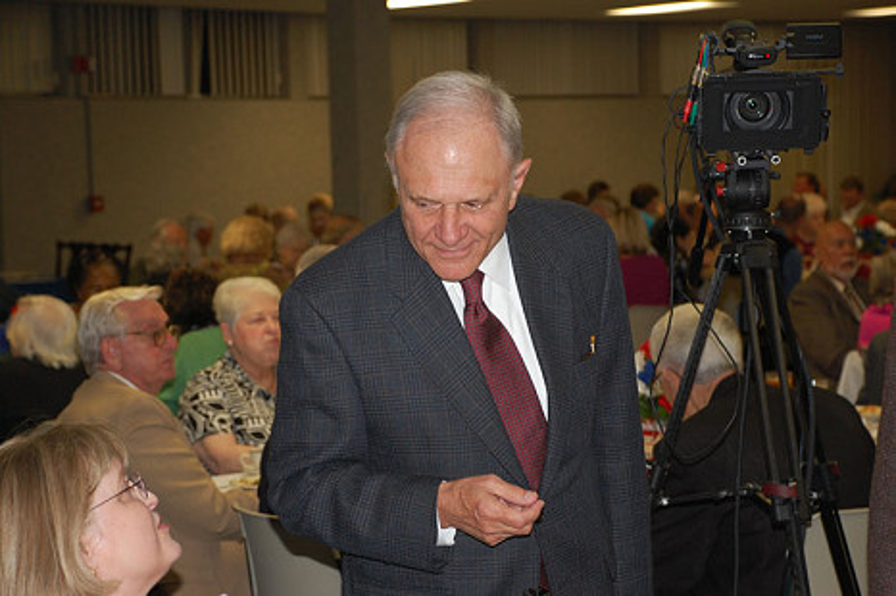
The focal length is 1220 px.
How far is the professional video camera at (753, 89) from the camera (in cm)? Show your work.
Endpoints: (693, 73), (841, 73)
True size ≈ 29.0 cm
Size in the image = 841 - 693 = 148 px
Depth = focal length * true size / size in the image = 1220 * 29.0 / 148 = 239.1 cm
